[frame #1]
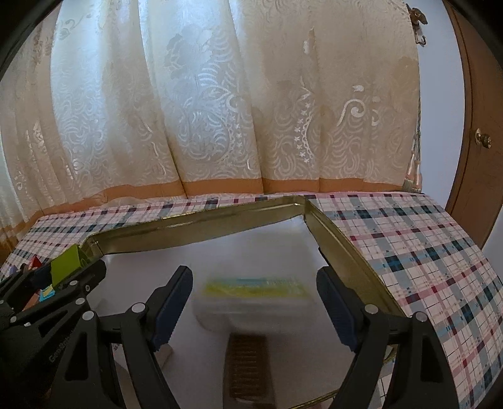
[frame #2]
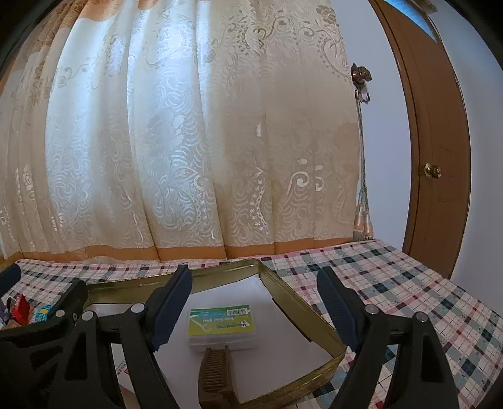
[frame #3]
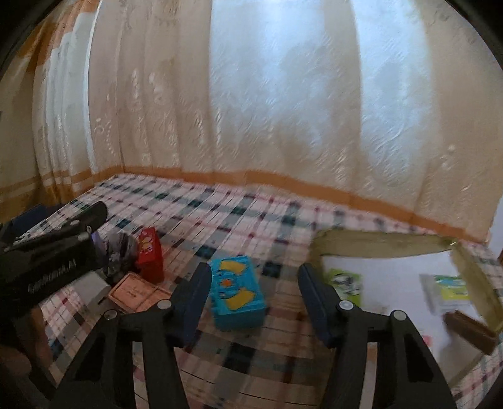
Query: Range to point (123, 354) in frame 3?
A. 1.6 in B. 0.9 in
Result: A. 1.6 in
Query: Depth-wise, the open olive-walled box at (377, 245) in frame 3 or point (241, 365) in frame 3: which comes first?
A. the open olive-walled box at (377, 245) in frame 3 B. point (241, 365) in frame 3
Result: B. point (241, 365) in frame 3
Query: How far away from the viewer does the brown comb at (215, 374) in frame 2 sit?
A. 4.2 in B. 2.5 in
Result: A. 4.2 in
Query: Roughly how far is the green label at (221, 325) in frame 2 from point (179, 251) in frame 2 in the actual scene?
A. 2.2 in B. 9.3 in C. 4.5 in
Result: B. 9.3 in
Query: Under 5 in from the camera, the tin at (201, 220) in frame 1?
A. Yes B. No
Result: B. No
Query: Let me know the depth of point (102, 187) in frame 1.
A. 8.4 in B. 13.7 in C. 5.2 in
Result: B. 13.7 in
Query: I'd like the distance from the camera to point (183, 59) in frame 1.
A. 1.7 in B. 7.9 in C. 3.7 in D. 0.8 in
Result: B. 7.9 in
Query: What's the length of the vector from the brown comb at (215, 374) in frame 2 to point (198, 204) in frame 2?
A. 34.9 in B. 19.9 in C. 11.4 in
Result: C. 11.4 in
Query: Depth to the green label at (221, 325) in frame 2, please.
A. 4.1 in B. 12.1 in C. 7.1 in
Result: C. 7.1 in
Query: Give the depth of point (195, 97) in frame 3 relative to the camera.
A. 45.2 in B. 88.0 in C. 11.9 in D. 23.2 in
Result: C. 11.9 in
